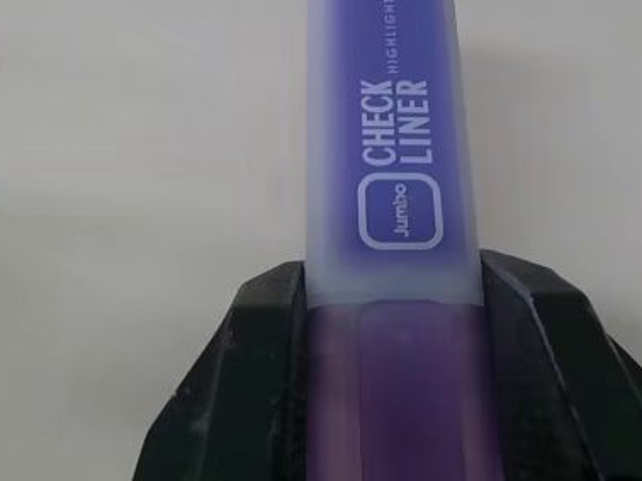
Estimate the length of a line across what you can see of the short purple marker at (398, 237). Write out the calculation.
Real span ≈ 2.3 cm
Edge pixels: (307, 238), (474, 237)
Apparent span = sqrt((474 - 307)^2 + (238 - 237)^2) = 167 px
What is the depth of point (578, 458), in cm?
6.2
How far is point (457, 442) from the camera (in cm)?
8.2
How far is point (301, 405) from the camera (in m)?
0.075
